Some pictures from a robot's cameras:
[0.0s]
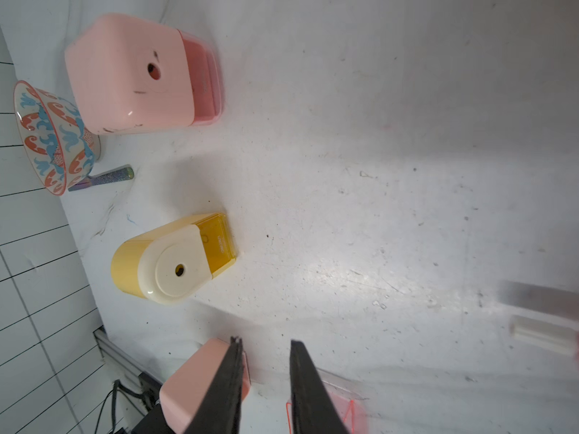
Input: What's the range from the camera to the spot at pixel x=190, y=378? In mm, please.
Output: 234mm.
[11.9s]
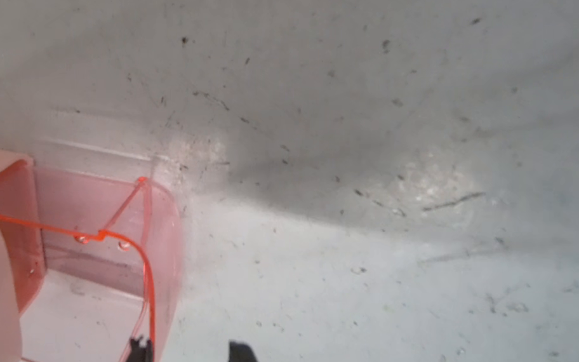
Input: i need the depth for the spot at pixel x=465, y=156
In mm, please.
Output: 115mm.
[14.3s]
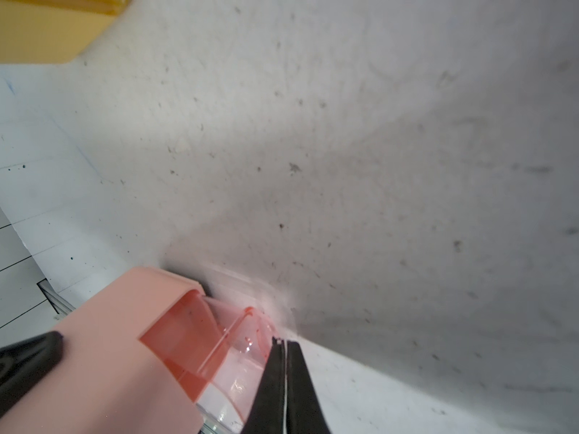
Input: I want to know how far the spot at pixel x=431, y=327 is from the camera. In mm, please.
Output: 70mm.
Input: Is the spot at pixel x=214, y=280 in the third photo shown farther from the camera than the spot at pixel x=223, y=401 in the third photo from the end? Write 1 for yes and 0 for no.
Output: 1
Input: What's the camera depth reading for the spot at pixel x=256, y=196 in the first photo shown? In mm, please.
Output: 196mm.
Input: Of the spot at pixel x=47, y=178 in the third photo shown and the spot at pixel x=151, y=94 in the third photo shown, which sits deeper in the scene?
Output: The spot at pixel x=47, y=178 in the third photo shown.
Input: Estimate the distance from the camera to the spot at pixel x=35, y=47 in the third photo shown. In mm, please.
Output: 79mm.
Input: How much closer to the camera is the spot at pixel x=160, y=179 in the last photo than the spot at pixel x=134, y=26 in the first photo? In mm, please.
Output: 21mm.
